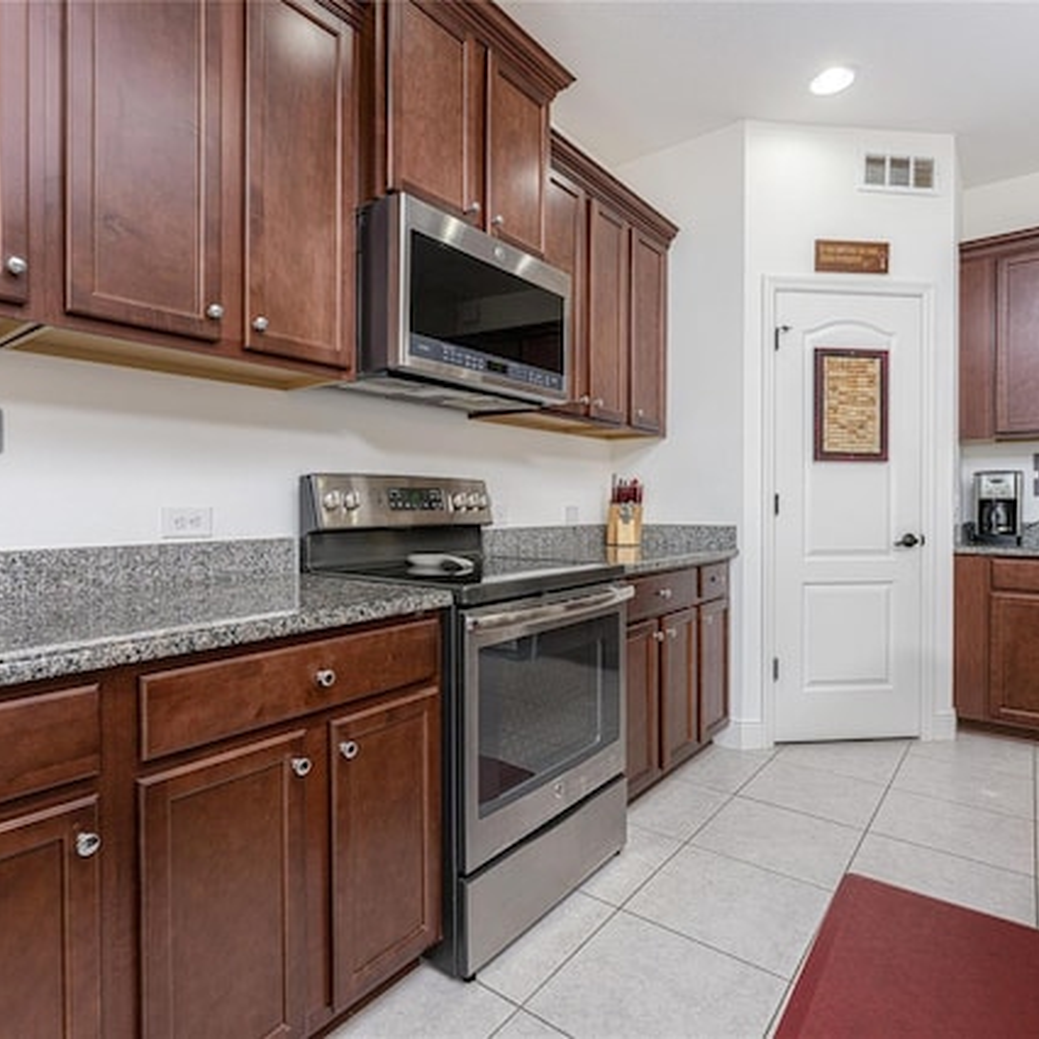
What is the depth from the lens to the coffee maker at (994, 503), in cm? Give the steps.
Edge pixels: (998, 470), (997, 545)
Physical span parallel to the image plane ≈ 38.4 cm
Span in pixels = √((998 - 997)² + (545 - 470)²) = 75 px
Focal length ≈ 690 px
Depth = focal length × physical span / span in pixels = 690 × 38.4 / 75 = 353.3 cm
